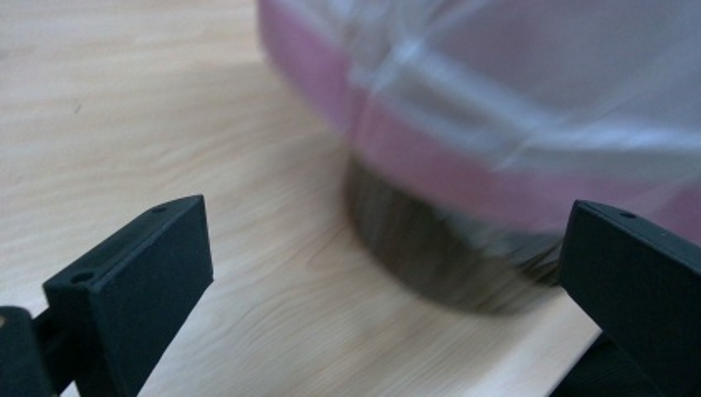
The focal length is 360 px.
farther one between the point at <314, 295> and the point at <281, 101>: The point at <281, 101>.
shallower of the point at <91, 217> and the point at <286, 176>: The point at <91, 217>.
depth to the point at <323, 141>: 28.4 centimeters.
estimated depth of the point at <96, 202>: 20.8 centimeters.
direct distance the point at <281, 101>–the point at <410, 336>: 21.7 centimeters.
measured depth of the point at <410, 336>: 19.2 centimeters.
